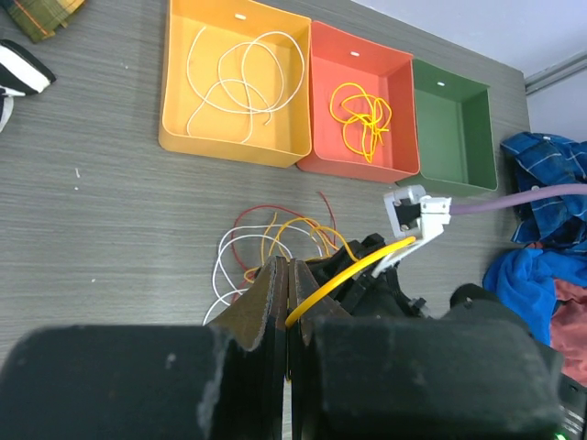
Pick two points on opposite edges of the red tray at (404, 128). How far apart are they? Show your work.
True size ≈ 20.5 cm
Opposite edges: (357, 177), (370, 41)
Size in the image = sqrt((370 - 357)^2 + (177 - 41)^2) = 137 px
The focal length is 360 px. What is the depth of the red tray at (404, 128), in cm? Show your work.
Distance from the camera = focal length * true size / size in the image = 360 * 20.5 / 137 = 53.9 cm
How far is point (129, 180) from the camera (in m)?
0.415
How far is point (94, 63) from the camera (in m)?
0.418
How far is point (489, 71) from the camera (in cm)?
76.7
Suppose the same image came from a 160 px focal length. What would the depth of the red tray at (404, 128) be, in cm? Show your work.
Distance from the camera = focal length * true size / size in the image = 160 * 20.5 / 137 = 23.9 cm
